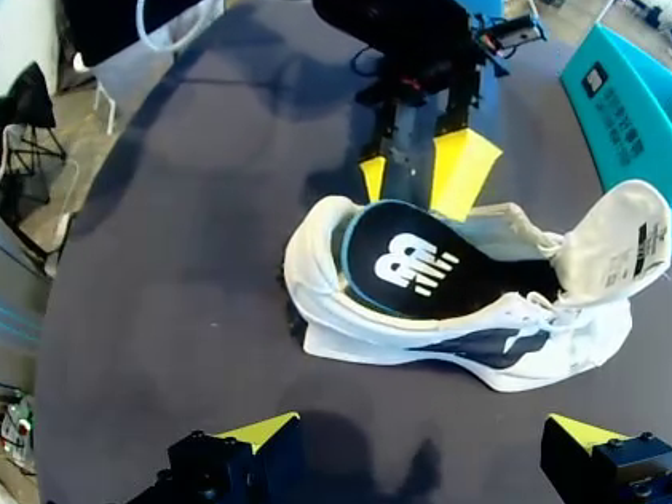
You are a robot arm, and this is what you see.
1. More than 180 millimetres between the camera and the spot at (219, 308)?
Yep
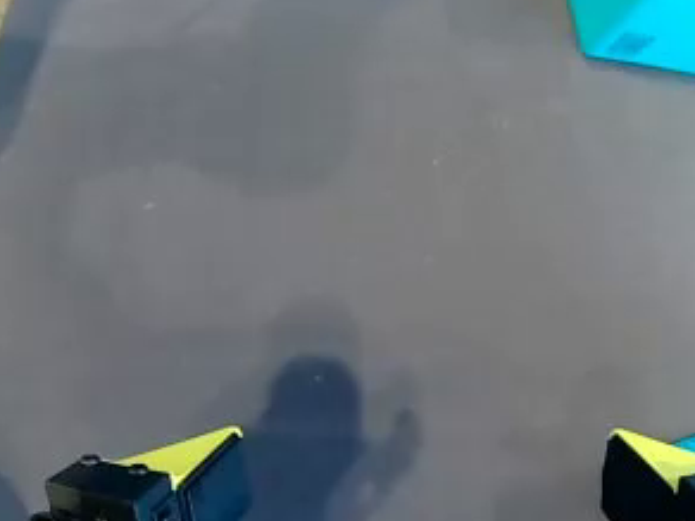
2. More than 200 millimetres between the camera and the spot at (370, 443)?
Yep
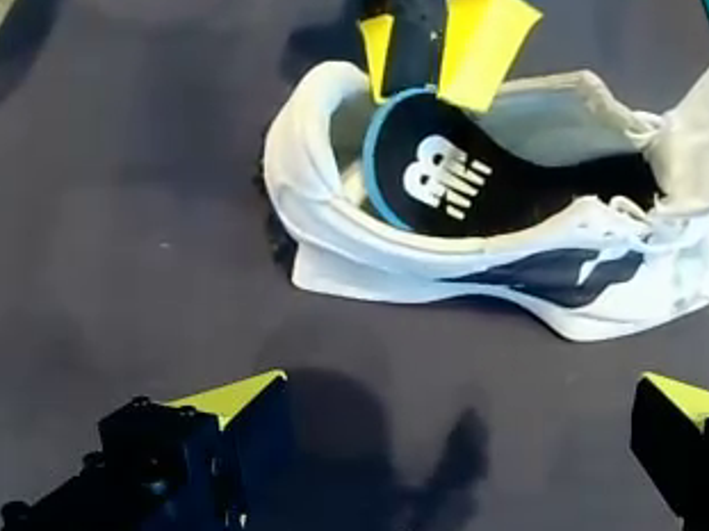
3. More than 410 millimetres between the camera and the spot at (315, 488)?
Nope
